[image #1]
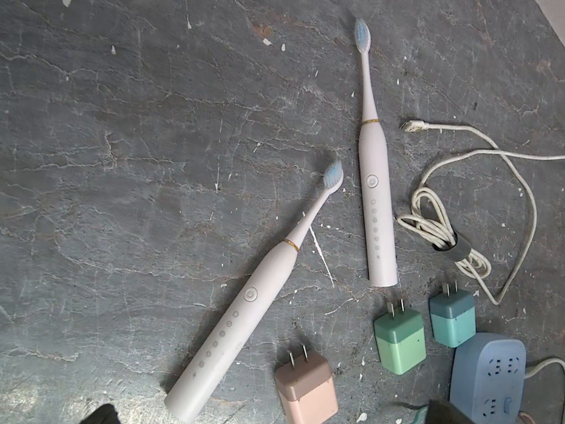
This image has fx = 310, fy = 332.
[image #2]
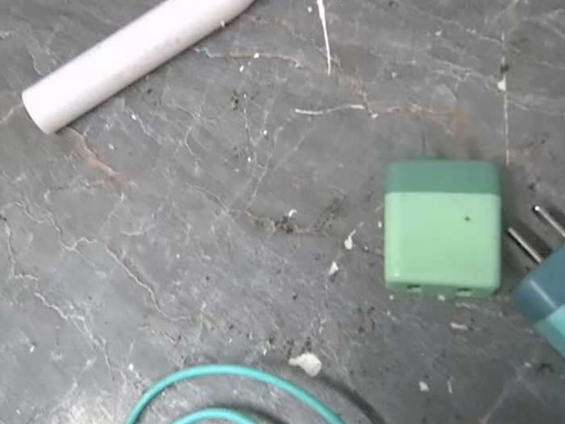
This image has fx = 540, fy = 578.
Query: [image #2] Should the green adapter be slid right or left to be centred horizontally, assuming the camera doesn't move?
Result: Left.
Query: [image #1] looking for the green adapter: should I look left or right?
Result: Right.
